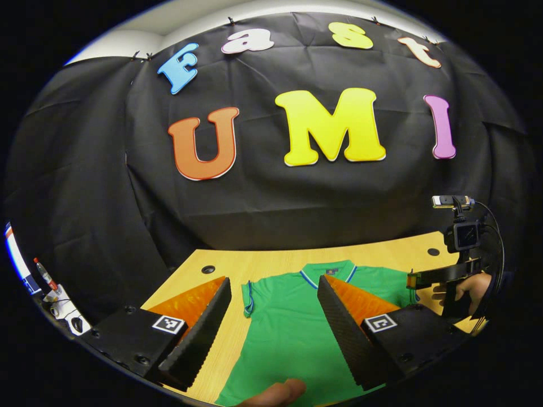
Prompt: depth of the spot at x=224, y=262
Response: 62.1 centimeters

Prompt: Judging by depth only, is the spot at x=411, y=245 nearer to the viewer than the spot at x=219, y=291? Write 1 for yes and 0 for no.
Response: 0

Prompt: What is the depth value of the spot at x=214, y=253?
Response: 69.2 centimeters

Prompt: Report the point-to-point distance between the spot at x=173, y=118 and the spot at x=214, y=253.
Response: 65.9 centimeters

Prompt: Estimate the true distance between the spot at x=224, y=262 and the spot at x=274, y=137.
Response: 53.1 centimeters

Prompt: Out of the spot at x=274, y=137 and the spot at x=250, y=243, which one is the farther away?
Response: the spot at x=250, y=243

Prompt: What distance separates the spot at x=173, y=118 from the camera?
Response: 58.6 centimeters

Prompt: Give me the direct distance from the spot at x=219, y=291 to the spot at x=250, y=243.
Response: 59.1 centimeters

